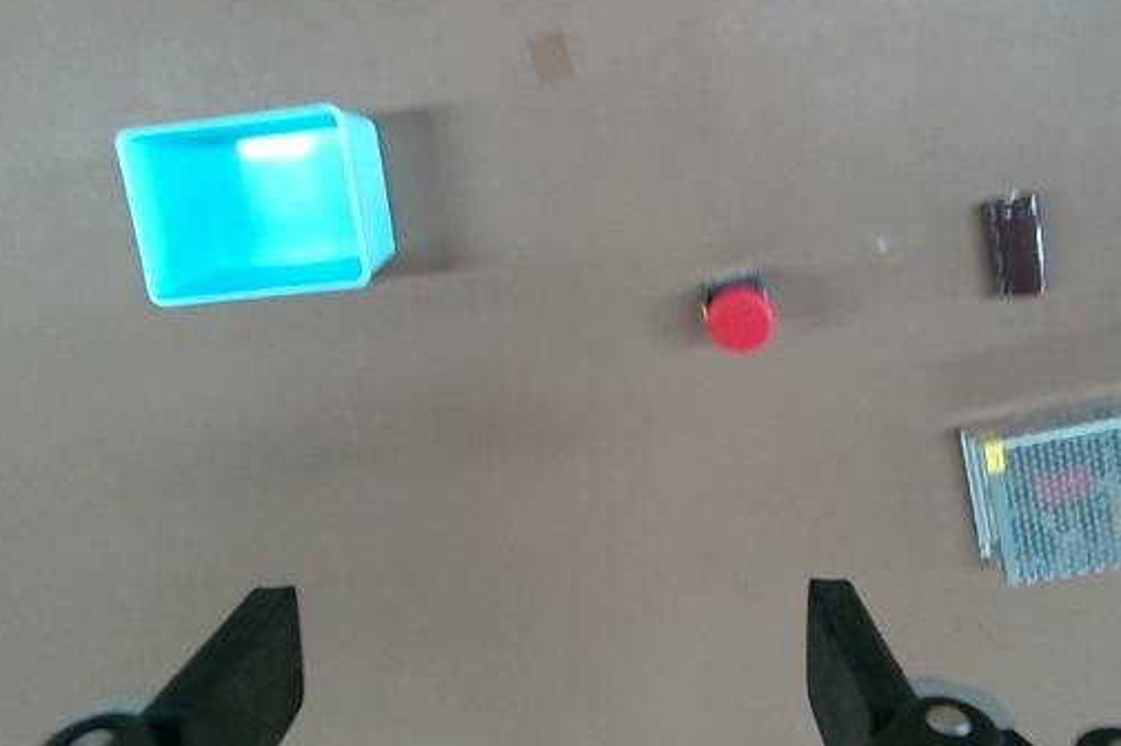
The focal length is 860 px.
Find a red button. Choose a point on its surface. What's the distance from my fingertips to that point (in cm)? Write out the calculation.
Where the fingertips would meet: pixel (558, 603), depth ≈ 16.4 cm
Red button: pixel (742, 311), depth ≈ 50.0 cm
Forward = object depth − fingertip depth = 50.0 − 16.4 = 33.6 cm
Right of the fingertips ≈ 8.5 cm
Down from the fingertips ≈ -4.3 cm
Straight-line distance = √(forward² + right² + down²) = √(33.6² + 8.5² + (-4.3)²) = 34.9 cm
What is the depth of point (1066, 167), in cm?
53.5
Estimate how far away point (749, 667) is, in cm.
61.9
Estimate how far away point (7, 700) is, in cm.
68.3
